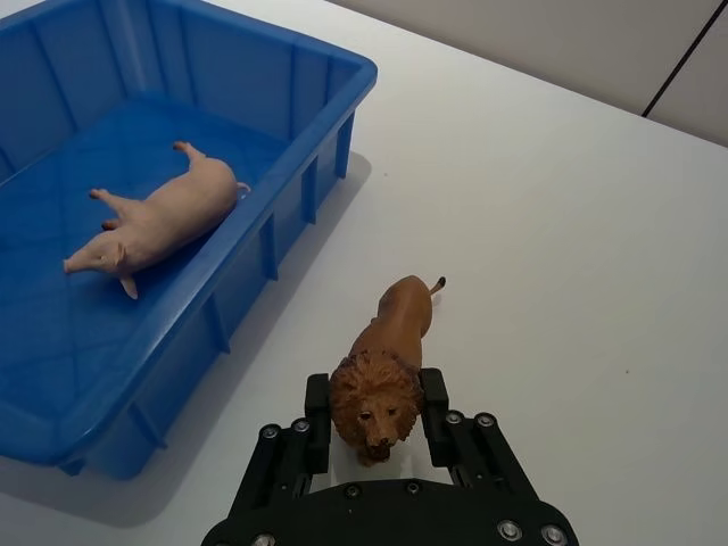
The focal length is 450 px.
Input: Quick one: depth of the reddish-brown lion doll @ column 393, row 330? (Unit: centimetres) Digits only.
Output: 16.8
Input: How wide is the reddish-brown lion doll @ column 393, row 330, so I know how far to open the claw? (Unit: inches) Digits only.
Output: 1.1
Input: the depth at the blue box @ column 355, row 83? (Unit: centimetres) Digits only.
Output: 23.4
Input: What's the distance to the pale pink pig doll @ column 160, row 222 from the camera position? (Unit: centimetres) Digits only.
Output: 21.1
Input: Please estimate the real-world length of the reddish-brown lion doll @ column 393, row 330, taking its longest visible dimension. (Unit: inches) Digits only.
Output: 3.0
